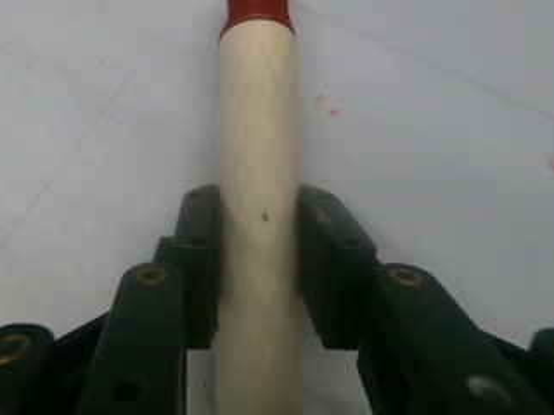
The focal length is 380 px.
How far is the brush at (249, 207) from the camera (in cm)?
9.4
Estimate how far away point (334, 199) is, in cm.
9.1
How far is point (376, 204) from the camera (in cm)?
11.8
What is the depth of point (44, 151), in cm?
12.3
